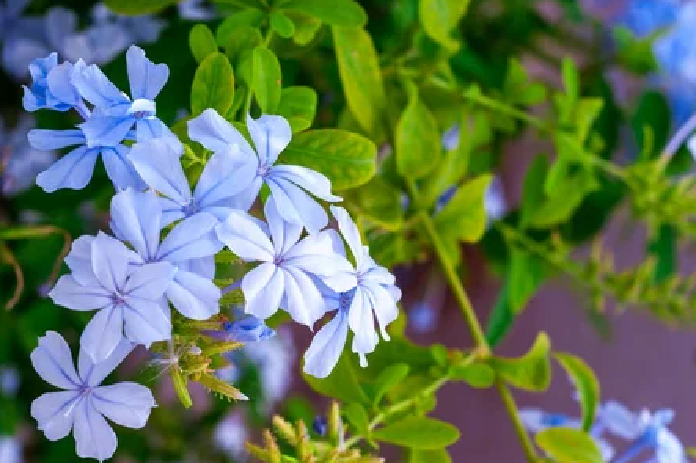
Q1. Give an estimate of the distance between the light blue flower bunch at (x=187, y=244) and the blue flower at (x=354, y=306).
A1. Approximately 3.7 cm

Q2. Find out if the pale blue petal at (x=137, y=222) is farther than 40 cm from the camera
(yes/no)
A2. No

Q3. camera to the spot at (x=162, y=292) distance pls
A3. Approximately 28.3 cm

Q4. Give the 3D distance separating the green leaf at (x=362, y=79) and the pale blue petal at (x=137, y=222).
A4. Approximately 11.8 cm

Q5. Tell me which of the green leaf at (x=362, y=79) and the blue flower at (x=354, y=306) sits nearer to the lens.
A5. The blue flower

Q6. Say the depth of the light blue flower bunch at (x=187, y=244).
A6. Approximately 28.8 cm

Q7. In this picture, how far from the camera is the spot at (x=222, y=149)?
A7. Approximately 29.4 cm

